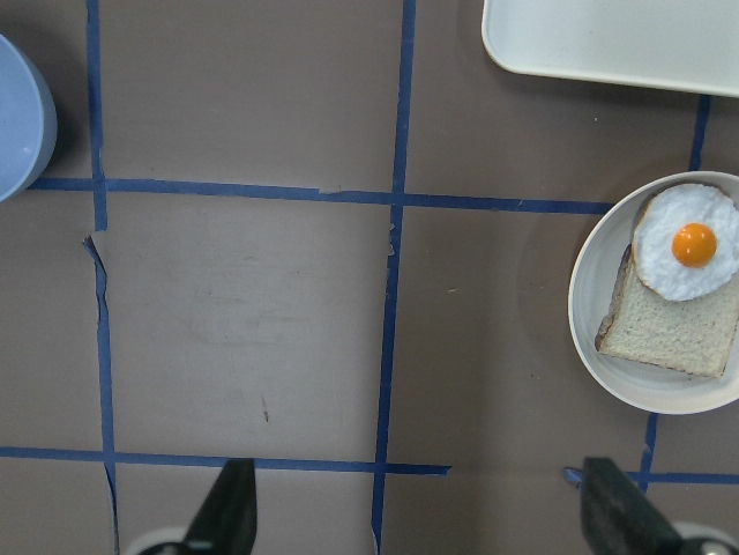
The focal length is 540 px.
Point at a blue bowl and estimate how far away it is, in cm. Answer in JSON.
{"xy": [27, 103], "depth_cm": 40.6}
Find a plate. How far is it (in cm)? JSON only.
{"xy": [644, 386], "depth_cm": 45.2}
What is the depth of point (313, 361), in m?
0.457
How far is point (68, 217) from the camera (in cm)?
43.1
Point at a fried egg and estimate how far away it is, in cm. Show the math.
Position in the image: (686, 234)
Edges: (685, 184), (685, 300)
Size in the image = 300 - 184 = 116 px
Actual size ≈ 9.1 cm
Distance from the camera = focal length · actual size / size in the image = 540 · 9.1 / 116 = 42.4 cm
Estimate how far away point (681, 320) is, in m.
0.435
